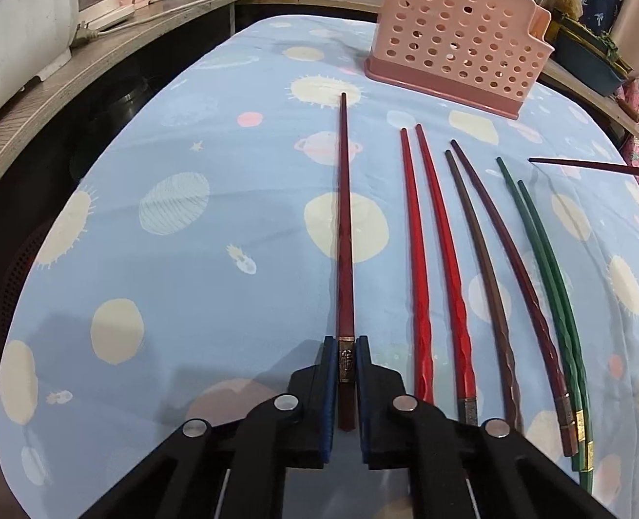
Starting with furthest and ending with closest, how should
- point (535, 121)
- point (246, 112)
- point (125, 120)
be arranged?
point (125, 120) → point (535, 121) → point (246, 112)

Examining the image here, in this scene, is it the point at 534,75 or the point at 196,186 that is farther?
the point at 534,75

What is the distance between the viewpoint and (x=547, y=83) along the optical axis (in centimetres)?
41.1

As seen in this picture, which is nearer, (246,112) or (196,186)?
(196,186)

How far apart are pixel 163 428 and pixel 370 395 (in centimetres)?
9.2

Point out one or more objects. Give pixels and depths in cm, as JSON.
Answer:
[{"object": "pink perforated holder", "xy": [457, 38], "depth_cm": 20.1}, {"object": "dark red chopstick", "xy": [343, 223], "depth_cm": 15.8}, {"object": "blue-covered desk", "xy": [160, 184], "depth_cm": 16.8}]

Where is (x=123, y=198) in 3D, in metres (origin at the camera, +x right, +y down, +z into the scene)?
(-0.128, -0.040, 0.162)

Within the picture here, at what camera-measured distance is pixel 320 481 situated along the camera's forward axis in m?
0.10

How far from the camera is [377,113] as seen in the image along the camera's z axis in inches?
8.62

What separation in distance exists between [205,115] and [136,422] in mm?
212

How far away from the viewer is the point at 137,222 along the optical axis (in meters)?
0.15

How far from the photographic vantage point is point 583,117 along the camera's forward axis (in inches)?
13.43

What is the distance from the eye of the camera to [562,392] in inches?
4.47

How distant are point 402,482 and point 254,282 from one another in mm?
113

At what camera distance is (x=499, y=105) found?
255mm

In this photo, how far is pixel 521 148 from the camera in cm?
22.5

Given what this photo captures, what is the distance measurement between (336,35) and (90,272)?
1.300ft

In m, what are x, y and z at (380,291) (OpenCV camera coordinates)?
(0.030, 0.015, 0.142)
